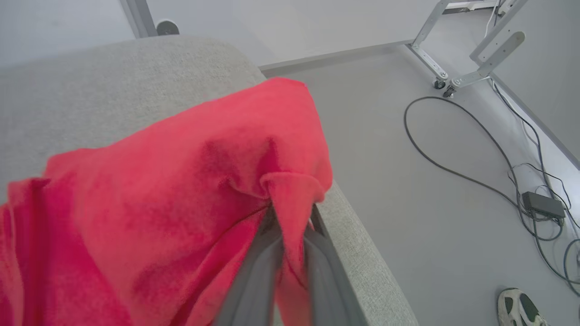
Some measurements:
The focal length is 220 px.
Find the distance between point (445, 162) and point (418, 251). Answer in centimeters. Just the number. 28.1
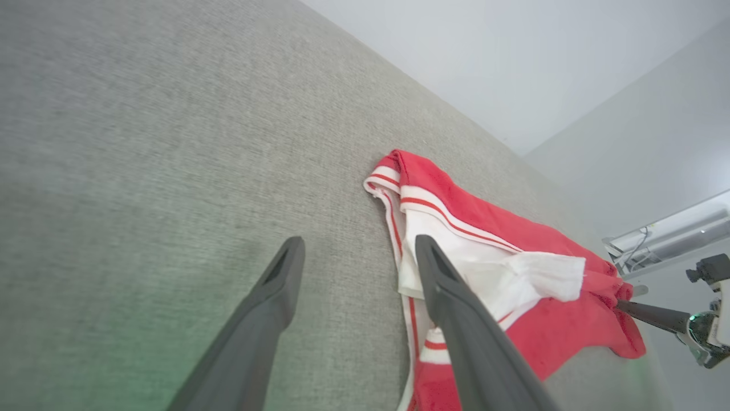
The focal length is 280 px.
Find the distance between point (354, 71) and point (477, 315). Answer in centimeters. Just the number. 25.6
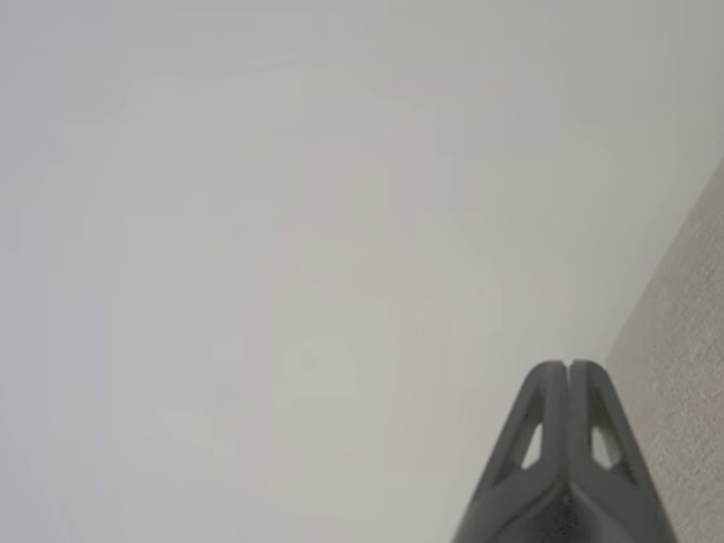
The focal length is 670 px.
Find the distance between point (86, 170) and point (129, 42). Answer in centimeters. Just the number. 12.6
